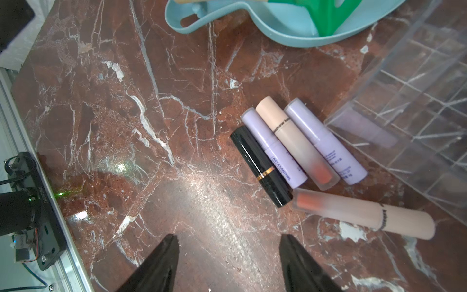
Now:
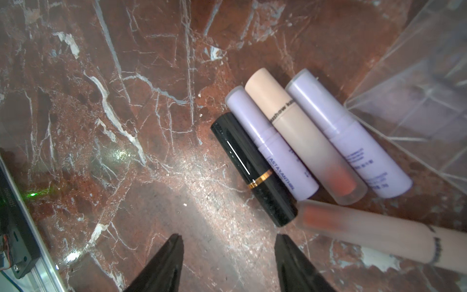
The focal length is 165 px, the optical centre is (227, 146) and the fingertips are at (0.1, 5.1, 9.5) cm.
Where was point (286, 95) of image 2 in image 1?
[284, 115]
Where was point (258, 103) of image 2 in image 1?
[264, 120]
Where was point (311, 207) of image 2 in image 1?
[302, 193]
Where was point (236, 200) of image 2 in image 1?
[246, 191]
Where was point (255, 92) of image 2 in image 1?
[262, 112]
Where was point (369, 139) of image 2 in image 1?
[339, 144]
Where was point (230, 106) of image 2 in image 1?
[245, 121]
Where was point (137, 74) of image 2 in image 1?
[171, 95]
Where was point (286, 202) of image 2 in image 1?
[284, 189]
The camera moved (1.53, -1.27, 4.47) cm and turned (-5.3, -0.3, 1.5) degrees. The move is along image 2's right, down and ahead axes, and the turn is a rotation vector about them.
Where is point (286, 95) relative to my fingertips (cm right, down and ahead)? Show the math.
Same point in image 1: (284, 115)
Lens distortion: small
With the camera's turn undone = (284, 115) rotated by (5.3, 0.3, -1.5) degrees = (285, 97)
Shift in y = 97 − 95 = 2 px, too small to triangulate
Depth ≈ 10.1 cm
Right of the camera ≈ 3.6 cm
Down from the camera ≈ -2.9 cm
From the fingertips = (right, down, depth) − fingertips = (3.6, -2.9, 10.1) − (0.1, 5.1, 9.5) = (3.5, -8.0, 0.6) cm
Is that point where the fingertips would close? no
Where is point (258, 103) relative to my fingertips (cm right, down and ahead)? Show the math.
Same point in image 1: (264, 120)
Lens distortion: small
With the camera's turn undone = (264, 120) rotated by (5.3, 0.3, -1.5) degrees = (265, 103)
Shift in x = 265 − 258 = 7 px, too small to triangulate
Depth ≈ 10.9 cm
Right of the camera = (x − centre x) × depth ÷ focal length = (258 − 227) × 10.9 ÷ 165 = 2.0 cm
Down from the camera = (y − centre y) × depth ÷ focal length = (103 − 146) × 10.9 ÷ 165 = -2.8 cm
From the fingertips = (right, down, depth) − fingertips = (2.0, -2.8, 10.9) − (0.1, 5.1, 9.5) = (1.9, -7.9, 1.4) cm
Is that point where the fingertips would close? no
